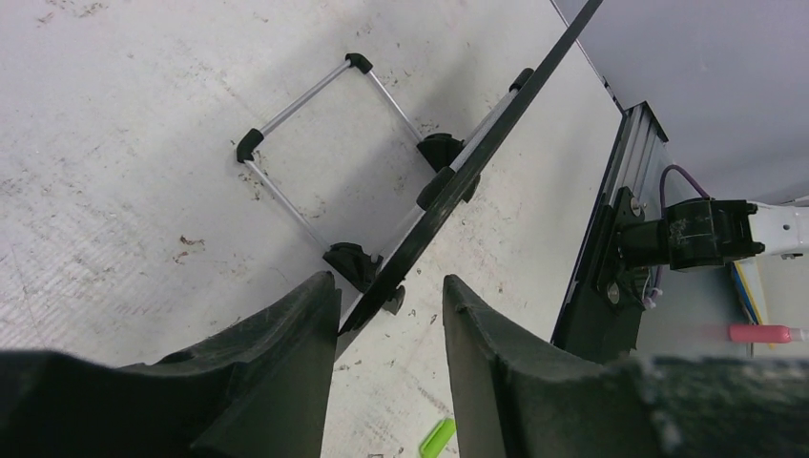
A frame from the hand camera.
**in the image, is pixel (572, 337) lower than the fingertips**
Yes.

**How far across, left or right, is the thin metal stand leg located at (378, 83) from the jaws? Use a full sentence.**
The horizontal offset in the image from the tool tip to the thin metal stand leg located at (378, 83) is 20 mm to the left.

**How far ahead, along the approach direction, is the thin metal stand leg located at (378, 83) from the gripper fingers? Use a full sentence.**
Ignoring sideways offset, the thin metal stand leg located at (378, 83) is ahead of the fingertips along the tool axis by 261 mm.

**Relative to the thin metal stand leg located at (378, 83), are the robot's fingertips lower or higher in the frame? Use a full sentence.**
The robot's fingertips are lower in the frame.

